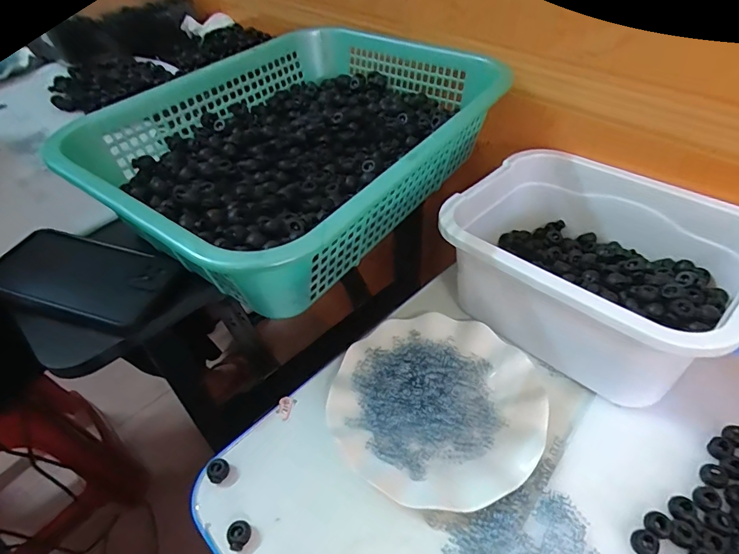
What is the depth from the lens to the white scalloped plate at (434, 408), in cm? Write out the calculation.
Edges: (326, 412), (549, 412)
Real size across the line of sight ~ 20.0 cm
Size in pixels = 549 - 326 = 223 px
Focal length ~ 450 px
Distance from the camera = focal length * real size / size in pixels = 450 * 20.0 / 223 = 40.4 cm
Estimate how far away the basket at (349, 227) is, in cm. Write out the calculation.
Edges: (220, 291), (472, 54)
Real size across the line of sight ~ 35.1 cm
Size in pixels = sqrt((472 - 220)**2 + (291 - 54)**2) = 346 px
Distance from the camera = focal length * real size / size in pixels = 450 * 35.1 / 346 = 45.7 cm
